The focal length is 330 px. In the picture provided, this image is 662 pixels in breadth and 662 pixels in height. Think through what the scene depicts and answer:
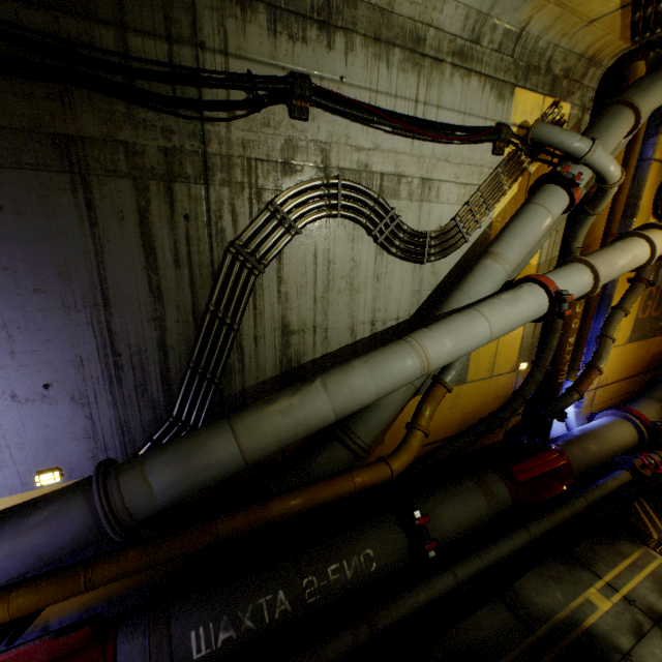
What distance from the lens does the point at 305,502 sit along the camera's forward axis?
138 inches

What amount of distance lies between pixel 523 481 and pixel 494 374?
5.98 ft

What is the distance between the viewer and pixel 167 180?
307 cm

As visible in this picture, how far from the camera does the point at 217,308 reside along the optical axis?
11.6 feet

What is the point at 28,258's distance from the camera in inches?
110

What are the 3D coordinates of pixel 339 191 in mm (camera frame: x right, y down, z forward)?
(99, -1572, 3740)

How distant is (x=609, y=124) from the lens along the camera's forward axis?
465 cm

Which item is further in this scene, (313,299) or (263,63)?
(313,299)

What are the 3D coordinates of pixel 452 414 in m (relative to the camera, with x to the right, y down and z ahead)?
(2.19, 1.50, 5.95)

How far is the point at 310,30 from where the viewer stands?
3252 mm

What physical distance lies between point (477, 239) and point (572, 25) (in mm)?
2833

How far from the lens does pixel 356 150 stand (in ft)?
12.5

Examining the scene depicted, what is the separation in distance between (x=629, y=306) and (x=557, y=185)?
428cm

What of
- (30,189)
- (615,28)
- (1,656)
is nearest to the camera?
(30,189)

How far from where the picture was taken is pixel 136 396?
3473 mm

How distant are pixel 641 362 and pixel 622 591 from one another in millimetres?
7029

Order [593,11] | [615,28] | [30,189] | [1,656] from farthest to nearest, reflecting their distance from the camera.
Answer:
[615,28], [593,11], [1,656], [30,189]

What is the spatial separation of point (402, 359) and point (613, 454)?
612 centimetres

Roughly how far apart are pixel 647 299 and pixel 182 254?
34.2 feet

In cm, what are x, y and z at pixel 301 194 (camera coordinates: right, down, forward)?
(-32, -148, 360)

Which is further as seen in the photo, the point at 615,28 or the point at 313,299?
the point at 615,28

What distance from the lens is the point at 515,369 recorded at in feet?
21.2

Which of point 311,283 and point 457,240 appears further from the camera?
point 457,240
